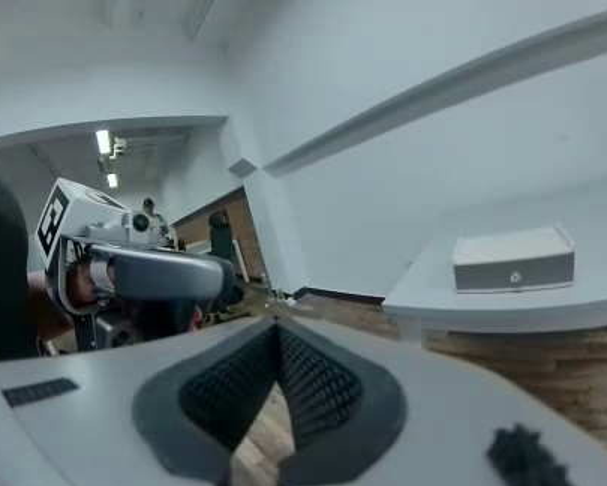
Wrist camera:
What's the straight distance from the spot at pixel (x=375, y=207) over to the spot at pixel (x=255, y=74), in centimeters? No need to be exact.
That's roughly 164 centimeters.
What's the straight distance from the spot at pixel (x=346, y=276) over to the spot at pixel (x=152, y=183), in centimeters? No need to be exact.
That's roughly 482 centimeters.
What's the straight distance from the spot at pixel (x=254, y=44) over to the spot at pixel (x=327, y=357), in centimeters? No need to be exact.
That's roughly 247 centimeters.
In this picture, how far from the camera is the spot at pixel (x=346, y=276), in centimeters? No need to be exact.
201 centimeters.
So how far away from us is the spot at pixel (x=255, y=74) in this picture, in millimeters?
I'd say 1724 millimeters.
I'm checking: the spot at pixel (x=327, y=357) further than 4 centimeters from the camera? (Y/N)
Y
